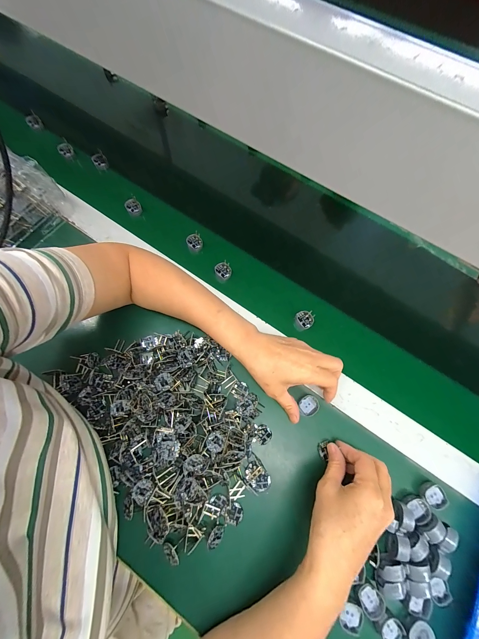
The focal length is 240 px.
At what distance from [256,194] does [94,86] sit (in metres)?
0.579

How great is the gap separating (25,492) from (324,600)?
286 millimetres

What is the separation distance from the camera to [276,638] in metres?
0.216

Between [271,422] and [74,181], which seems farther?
[74,181]

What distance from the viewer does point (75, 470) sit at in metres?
0.243

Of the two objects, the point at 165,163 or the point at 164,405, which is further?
the point at 165,163

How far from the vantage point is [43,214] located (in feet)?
1.357

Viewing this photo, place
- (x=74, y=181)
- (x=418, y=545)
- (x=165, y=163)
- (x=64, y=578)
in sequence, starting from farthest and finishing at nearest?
1. (x=165, y=163)
2. (x=74, y=181)
3. (x=418, y=545)
4. (x=64, y=578)

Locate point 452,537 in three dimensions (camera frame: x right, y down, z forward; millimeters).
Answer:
(251, 257, 286)

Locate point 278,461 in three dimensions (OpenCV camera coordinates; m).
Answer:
(0.053, 0.190, 0.324)

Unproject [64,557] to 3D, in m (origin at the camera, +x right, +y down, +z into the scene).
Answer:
(-0.163, 0.221, 0.226)

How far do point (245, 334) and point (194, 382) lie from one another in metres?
0.107

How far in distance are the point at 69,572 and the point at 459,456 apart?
18.64 inches

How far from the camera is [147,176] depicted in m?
1.004

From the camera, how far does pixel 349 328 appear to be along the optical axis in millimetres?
402

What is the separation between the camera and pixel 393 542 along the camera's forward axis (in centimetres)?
29.0

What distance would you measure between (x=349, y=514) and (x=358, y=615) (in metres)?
0.140

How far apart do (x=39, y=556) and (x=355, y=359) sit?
43.2 cm

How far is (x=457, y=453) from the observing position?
0.332 metres

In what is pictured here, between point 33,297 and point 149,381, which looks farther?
point 149,381

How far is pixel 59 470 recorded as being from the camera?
9.27 inches

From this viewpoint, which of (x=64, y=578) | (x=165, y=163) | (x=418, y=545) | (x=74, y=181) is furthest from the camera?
(x=165, y=163)

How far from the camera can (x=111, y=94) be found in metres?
0.691
